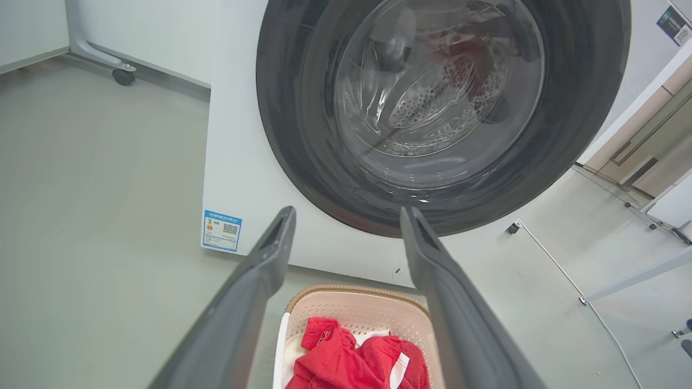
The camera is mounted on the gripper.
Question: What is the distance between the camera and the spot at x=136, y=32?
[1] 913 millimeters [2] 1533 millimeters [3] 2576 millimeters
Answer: 1

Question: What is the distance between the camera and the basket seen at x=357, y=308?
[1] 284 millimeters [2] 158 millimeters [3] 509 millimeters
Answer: 3

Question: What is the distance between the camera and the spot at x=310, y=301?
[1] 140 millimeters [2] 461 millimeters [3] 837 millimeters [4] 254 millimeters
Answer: 2

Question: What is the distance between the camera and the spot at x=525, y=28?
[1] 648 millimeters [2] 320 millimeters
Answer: 2

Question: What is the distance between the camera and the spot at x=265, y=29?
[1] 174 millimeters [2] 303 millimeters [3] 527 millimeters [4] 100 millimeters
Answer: 2

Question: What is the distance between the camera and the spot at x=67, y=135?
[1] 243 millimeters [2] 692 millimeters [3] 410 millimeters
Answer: 2

